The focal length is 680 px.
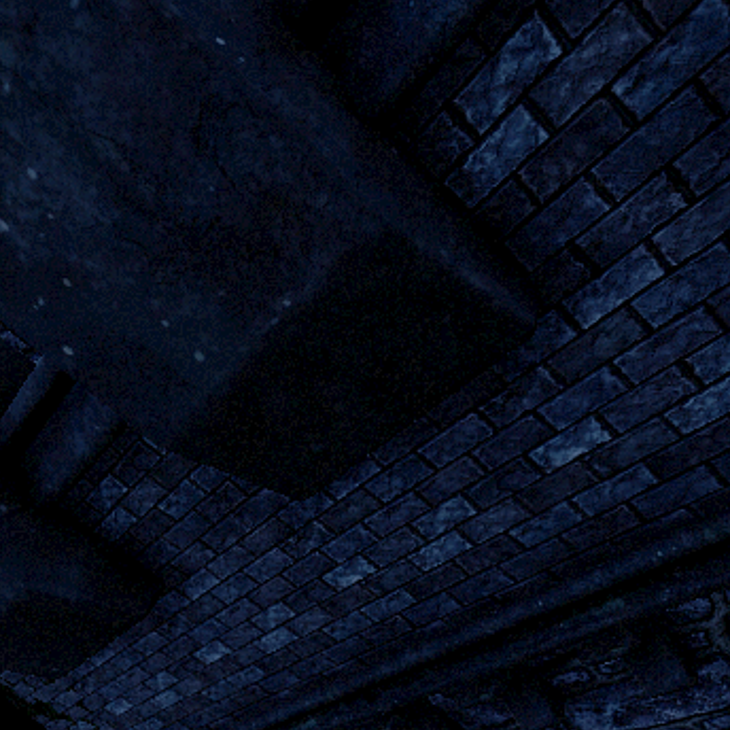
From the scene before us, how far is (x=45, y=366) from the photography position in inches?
136

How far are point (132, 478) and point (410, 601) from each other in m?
1.63

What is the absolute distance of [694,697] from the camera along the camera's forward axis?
4.06m

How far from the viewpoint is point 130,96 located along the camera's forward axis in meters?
1.94

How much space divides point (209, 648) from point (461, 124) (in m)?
3.72

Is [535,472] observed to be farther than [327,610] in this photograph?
No

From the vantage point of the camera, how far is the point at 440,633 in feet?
12.0

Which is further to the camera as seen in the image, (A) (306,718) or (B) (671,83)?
(A) (306,718)

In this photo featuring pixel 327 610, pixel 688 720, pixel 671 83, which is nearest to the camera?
pixel 671 83

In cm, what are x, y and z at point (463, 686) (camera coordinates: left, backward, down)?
(-62, -405, 201)

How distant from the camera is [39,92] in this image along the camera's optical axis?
2.02 m

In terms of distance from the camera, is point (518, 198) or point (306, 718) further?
point (306, 718)

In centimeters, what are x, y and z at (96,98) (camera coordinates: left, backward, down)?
(72, -198, -71)

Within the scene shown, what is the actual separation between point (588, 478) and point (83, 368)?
2.04 m

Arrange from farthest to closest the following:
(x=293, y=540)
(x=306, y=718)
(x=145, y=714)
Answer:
(x=145, y=714)
(x=306, y=718)
(x=293, y=540)

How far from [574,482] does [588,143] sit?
4.58 feet

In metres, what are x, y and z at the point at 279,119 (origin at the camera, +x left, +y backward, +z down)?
(0.22, -1.88, -0.64)

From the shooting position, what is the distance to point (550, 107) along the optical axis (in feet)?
6.91

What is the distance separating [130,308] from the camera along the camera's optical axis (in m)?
2.35

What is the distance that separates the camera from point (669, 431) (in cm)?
256

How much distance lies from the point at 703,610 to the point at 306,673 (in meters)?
2.47

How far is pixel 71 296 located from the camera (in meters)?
2.40

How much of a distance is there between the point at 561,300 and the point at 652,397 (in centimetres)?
53
